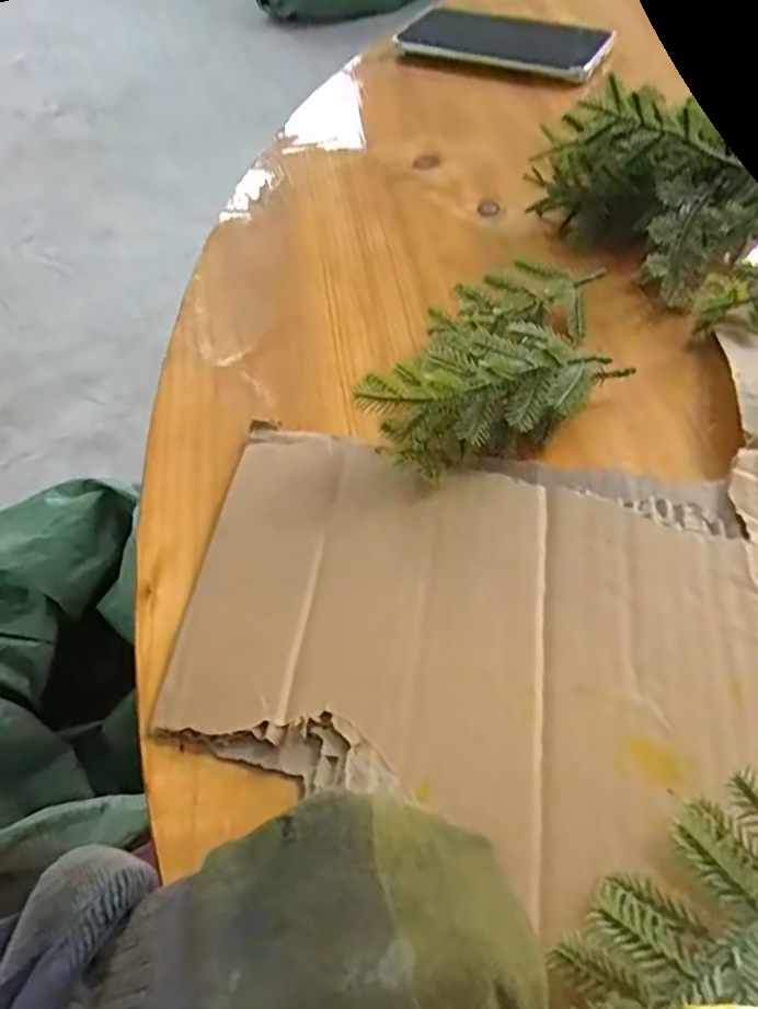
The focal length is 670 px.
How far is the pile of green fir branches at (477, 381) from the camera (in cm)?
30.6
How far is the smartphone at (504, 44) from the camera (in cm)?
54.1
